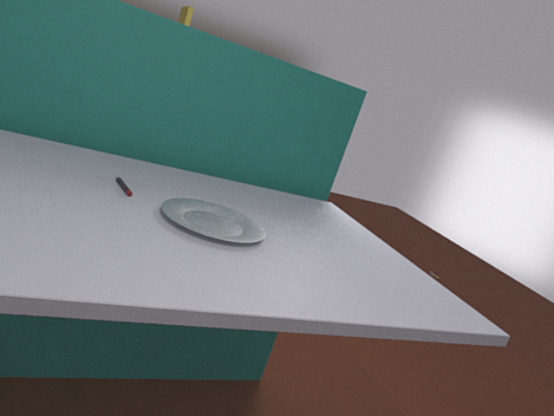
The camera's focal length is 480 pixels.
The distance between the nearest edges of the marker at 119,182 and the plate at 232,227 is 76 mm.
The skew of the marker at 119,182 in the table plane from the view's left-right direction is 57°.
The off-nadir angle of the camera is 76°.
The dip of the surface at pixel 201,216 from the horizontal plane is 0°.
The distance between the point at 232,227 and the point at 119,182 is 300 mm.
